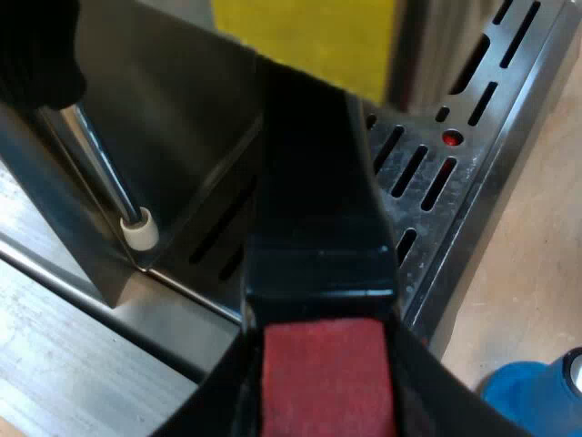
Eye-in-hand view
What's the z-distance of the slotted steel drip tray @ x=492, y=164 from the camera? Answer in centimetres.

27.9 cm.

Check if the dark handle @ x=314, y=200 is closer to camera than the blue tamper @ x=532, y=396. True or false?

True.

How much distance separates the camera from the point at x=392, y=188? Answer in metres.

0.271 m.

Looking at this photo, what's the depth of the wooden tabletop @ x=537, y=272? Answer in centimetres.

31.0 cm.

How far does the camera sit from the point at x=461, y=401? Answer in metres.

0.080 m.

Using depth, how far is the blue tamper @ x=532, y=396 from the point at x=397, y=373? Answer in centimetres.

17.6 cm.

